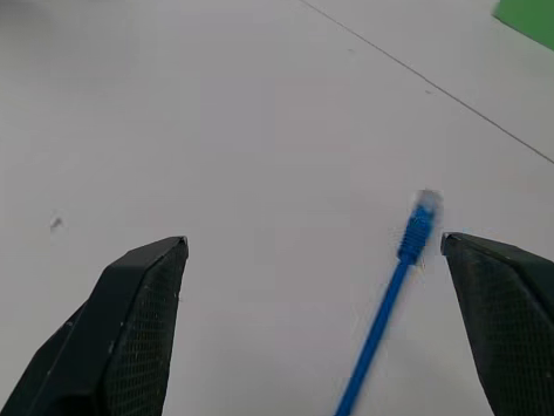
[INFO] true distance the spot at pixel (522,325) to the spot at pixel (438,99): 24.2 cm.
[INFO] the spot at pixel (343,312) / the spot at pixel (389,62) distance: 18.4 cm.
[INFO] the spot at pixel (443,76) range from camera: 30.4 cm.
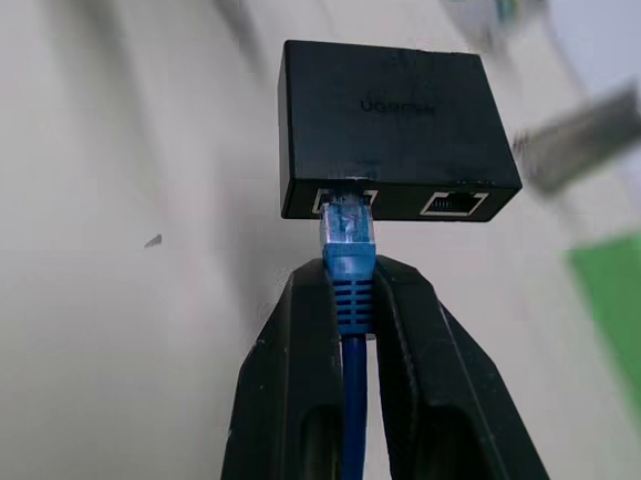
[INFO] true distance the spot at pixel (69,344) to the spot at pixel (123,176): 5.9 cm.
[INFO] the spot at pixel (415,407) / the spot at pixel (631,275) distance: 32.9 cm.
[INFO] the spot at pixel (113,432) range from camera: 11.7 cm.
